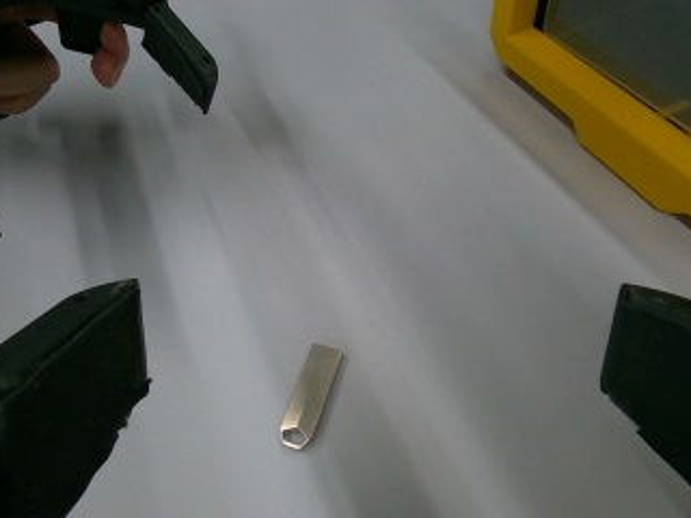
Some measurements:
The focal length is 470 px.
Depth-wise, which is further back, the surface at (342, 264) or the surface at (18, 219)? Answer in JSON.
=> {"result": "surface at (18, 219)"}
Need the closer of the surface at (543, 132) and the surface at (461, 318) to the camera. Answer in JSON.
=> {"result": "surface at (461, 318)"}
I'm wondering how far the surface at (547, 65) is from the surface at (543, 132). Use centimetres. Answer in JSON.
=> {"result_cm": 3.1}
Distance, the surface at (419, 277) to the surface at (342, 264)? Use centimetres. Answer in JSON.
=> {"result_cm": 3.4}
How much farther off is the surface at (547, 65) than the surface at (510, 331)? Use centimetres. Answer in JSON.
=> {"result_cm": 4.9}
Depth reading at the surface at (419, 277)? Use centimetres. Answer in JSON.
=> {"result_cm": 19.9}
how far is the surface at (510, 331) from the surface at (461, 318) in real life
Use centimetres. Answer in JSON.
=> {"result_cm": 1.9}
